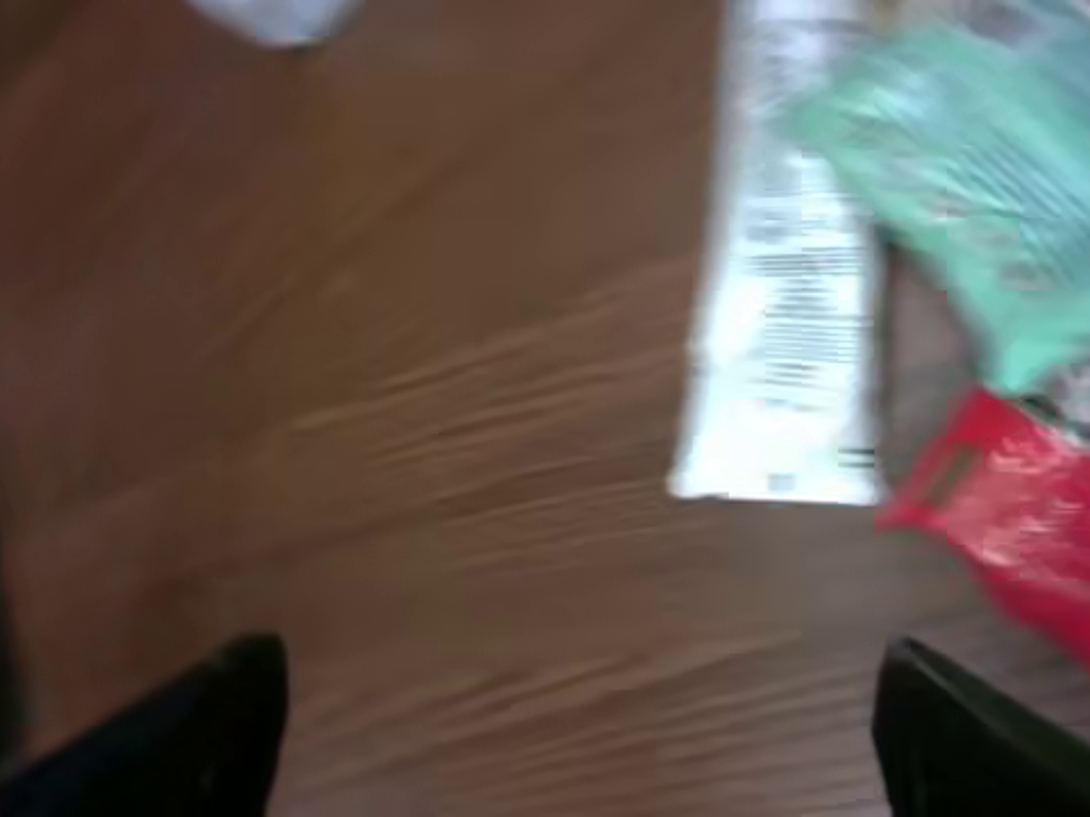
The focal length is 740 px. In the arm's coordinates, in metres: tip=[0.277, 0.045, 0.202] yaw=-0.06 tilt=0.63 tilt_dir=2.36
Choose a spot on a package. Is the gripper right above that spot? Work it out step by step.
Package: pixel (1075, 194)
Spot straight below the gripper: (843, 488)
Gap right in the picture ≈ 0.067 m
Gap up in the picture ≈ 0.091 m
Picture right, in the arm's axes = (cos(yaw), sin(yaw)) = (cos(-0.06), sin(-0.06)) = (0.998, -0.060)
Picture up, in the arm's axes = (-sin(yaw), cos(yaw)) = (0.060, 0.998)
Move = gap right × picture right + gap up × picture up = 0.067 × (0.998, -0.060) + 0.091 × (0.060, 0.998) = (0.072, 0.087) m
Target = tip + move = (0.277, 0.045) + (0.072, 0.087) = (0.349, 0.132) m
Length of the move = √(0.072² + 0.087²) = 0.113 m
Lined up (within 0.02 m)? 0.113 ≥ 0.02, so no
